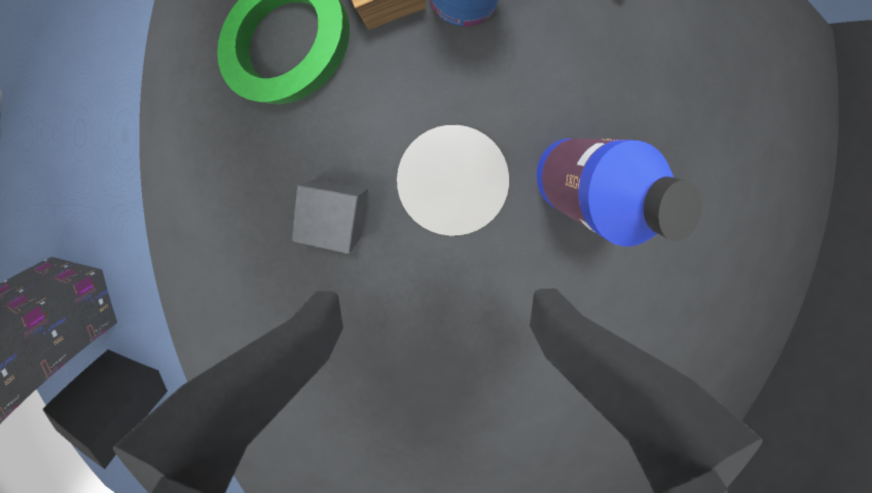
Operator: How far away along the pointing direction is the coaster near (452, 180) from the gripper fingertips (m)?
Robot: 0.16 metres in the pointing direction.
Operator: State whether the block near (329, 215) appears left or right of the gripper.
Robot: Should be left.
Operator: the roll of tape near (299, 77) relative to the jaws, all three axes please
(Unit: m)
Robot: The roll of tape is 0.10 metres left, 0.11 metres up and 0.14 metres forward.
